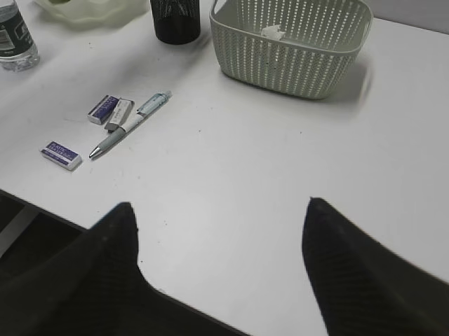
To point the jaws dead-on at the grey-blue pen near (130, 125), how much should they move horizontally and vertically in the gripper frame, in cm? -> Left by 11.3 cm; down by 7.5 cm
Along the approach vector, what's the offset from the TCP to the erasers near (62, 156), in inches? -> Roughly 10.8 in
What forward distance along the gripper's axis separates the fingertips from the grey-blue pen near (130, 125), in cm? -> Roughly 32.1 cm
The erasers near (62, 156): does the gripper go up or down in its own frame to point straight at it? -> Down
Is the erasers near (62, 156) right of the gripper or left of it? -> Left
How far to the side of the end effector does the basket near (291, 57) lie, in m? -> Right by 0.092 m
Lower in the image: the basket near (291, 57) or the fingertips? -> The fingertips
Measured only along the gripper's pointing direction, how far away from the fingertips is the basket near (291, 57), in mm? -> Roughly 339 mm
